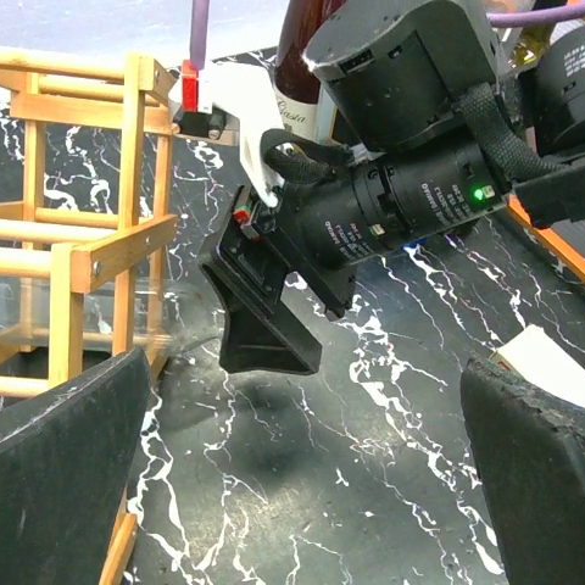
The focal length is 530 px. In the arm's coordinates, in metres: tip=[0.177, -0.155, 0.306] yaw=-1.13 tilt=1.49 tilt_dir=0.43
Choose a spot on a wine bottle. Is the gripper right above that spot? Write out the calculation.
Wine bottle: at (295, 82)
Spot straight below the gripper: (251, 547)
Offset right in the picture ≈ 0.011 m
Offset up in the picture ≈ 0.396 m
Picture right, in the arm's axes = (cos(yaw), sin(yaw)) = (cos(-1.13), sin(-1.13)) = (0.427, -0.904)
Picture up, in the arm's axes = (-sin(yaw), cos(yaw)) = (0.904, 0.427)
Move = offset right · picture right + offset up · picture up = 0.011 · (0.427, -0.904) + 0.396 · (0.904, 0.427) = (0.363, 0.159) m
Goal = tip + move = (0.177, -0.155) + (0.363, 0.159) = (0.540, 0.004) m
Length of the move = √(0.363² + 0.159²) = 0.396 m
Lined up (within 0.02 m)? 0.396 ≥ 0.02, so no
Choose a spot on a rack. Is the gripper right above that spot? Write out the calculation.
Rack: at (73, 92)
Spot straight below the gripper: (251, 547)
Offset right in the picture ≈ -0.168 m
Offset up in the picture ≈ 0.299 m
Picture right, in the arm's axes = (cos(yaw), sin(yaw)) = (cos(-1.13), sin(-1.13)) = (0.427, -0.904)
Picture up, in the arm's axes = (-sin(yaw), cos(yaw)) = (0.904, 0.427)
Move = offset right · picture right + offset up · picture up = -0.168 · (0.427, -0.904) + 0.299 · (0.904, 0.427) = (0.199, 0.280) m
Goal = tip + move = (0.177, -0.155) + (0.199, 0.280) = (0.376, 0.125) m
Length of the move = √(0.199² + 0.280²) = 0.344 m
Lined up (within 0.02 m)? 0.344 ≥ 0.02, so no
